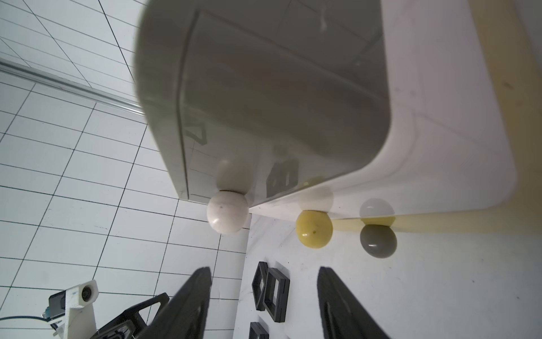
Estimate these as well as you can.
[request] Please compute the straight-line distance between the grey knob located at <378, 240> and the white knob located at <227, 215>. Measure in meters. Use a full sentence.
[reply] The segment joining the grey knob located at <378, 240> and the white knob located at <227, 215> has a length of 0.131m.
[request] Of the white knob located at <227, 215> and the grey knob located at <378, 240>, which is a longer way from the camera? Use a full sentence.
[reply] Of the white knob located at <227, 215> and the grey knob located at <378, 240>, the more distant from the viewpoint is the grey knob.
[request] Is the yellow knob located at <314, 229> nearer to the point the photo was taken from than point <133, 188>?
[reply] yes
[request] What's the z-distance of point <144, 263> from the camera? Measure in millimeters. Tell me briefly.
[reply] The distance from the camera to point <144, 263> is 585mm.
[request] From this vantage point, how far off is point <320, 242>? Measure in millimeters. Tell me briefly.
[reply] Looking through the camera, point <320, 242> is about 143mm away.
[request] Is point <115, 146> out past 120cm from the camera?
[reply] no
